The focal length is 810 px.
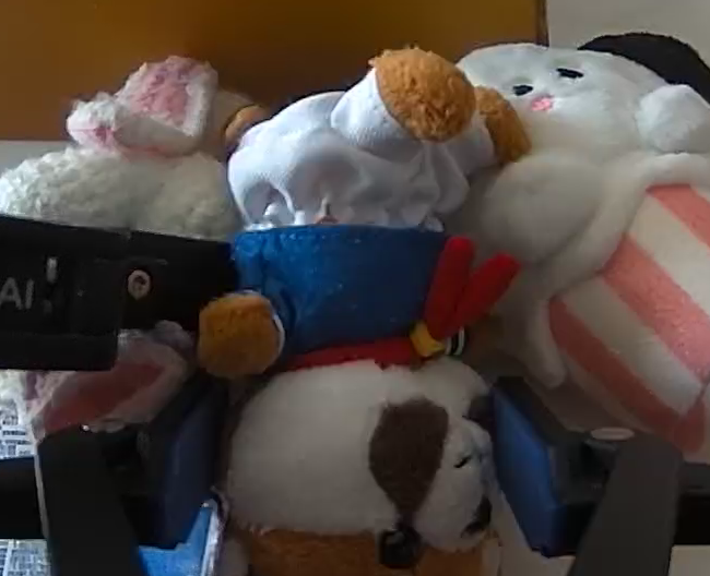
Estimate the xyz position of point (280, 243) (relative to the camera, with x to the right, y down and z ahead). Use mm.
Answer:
(-12, -7, 131)

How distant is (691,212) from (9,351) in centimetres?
13.1

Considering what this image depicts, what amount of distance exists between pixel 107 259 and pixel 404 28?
0.126 metres

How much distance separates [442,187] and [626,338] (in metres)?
0.050

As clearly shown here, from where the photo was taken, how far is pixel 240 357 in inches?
4.90

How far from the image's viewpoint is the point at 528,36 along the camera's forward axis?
0.209m

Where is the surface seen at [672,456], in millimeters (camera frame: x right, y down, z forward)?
(37, 21, 91)

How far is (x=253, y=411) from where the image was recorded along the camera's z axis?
4.99 inches

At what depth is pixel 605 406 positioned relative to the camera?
0.165 meters

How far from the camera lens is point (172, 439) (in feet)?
0.345

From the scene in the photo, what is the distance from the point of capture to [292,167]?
13.4 centimetres

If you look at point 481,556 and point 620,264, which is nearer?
point 481,556

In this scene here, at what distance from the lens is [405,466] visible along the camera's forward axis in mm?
125

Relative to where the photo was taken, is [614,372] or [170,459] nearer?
[170,459]

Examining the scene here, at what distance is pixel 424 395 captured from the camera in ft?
0.417

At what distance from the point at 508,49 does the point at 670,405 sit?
93mm

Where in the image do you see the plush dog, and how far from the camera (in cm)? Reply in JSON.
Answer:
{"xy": [364, 457], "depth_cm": 12.3}

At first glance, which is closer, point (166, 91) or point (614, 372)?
point (614, 372)
